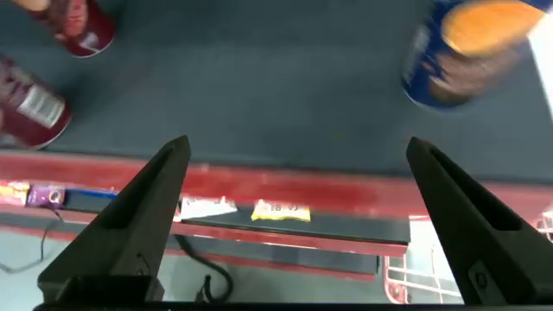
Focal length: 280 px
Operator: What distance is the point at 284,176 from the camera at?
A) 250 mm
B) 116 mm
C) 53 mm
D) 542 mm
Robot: A)
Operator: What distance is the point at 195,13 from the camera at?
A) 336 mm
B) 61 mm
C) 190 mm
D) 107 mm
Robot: A)
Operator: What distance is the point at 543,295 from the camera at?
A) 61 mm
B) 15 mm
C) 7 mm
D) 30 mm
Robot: A)
